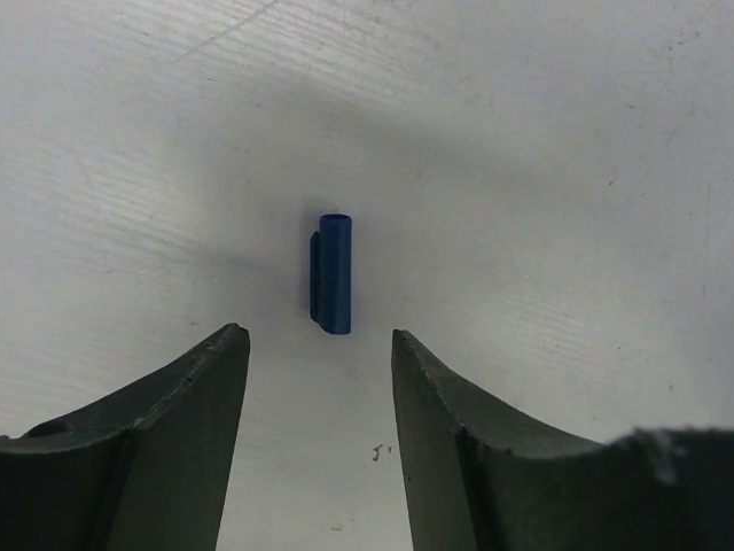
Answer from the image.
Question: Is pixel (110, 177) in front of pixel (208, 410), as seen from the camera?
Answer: nope

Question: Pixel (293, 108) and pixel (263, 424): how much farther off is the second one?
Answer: 3.7 centimeters

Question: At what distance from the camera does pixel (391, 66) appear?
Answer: 15.9 centimeters

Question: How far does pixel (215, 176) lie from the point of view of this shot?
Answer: 16.0 centimeters

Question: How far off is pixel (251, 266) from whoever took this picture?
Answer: 17.3 centimeters

